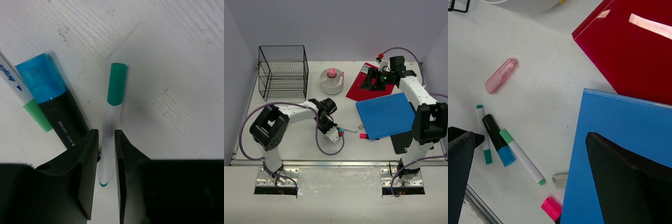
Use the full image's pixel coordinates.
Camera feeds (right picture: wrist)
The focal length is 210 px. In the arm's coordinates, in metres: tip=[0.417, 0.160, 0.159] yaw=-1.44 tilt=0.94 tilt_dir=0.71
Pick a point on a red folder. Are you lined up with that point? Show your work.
Red folder: at (649, 48)
Spot straight below the gripper: (601, 112)
Offset right in the image ≈ 0.048 m
Offset up in the image ≈ 0.075 m
Image right, in the arm's axes = (cos(yaw), sin(yaw)) = (cos(-1.44), sin(-1.44)) = (0.130, -0.991)
Image up, in the arm's axes = (-sin(yaw), cos(yaw)) = (0.991, 0.130)
Move = offset right × image right + offset up × image up = 0.048 × (0.130, -0.991) + 0.075 × (0.991, 0.130) = (0.081, -0.038) m
Target = tip + move = (0.417, 0.160) + (0.081, -0.038) = (0.498, 0.122) m
Length of the move = √(0.081² + (-0.038)²) = 0.089 m
Lined up (within 0.02 m)? 0.089 ≥ 0.02, so no
